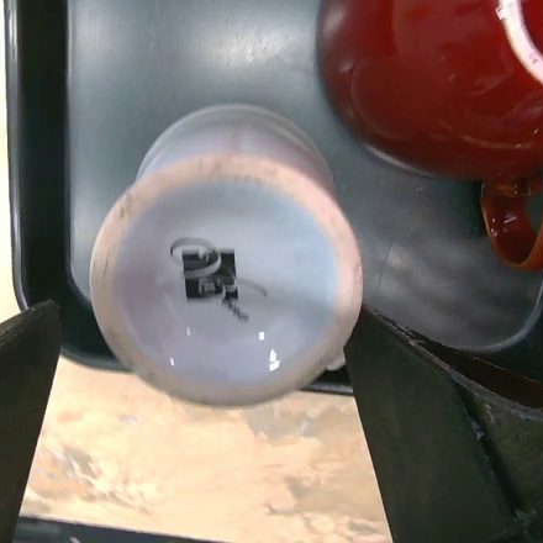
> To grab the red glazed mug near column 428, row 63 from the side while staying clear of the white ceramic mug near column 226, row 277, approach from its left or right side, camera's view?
right
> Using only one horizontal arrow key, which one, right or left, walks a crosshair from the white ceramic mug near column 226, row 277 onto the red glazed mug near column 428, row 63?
right
